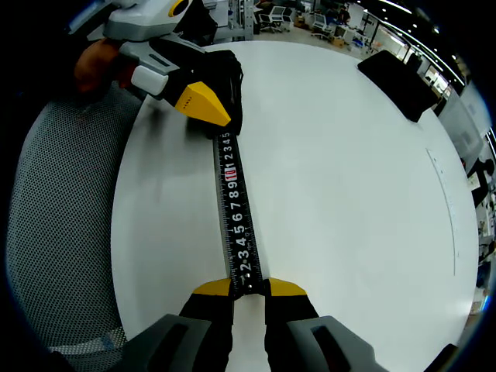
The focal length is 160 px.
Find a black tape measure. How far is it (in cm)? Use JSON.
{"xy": [236, 224], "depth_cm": 12.2}
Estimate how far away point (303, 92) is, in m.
0.207
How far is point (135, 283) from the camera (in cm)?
12.1
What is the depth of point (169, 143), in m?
0.174
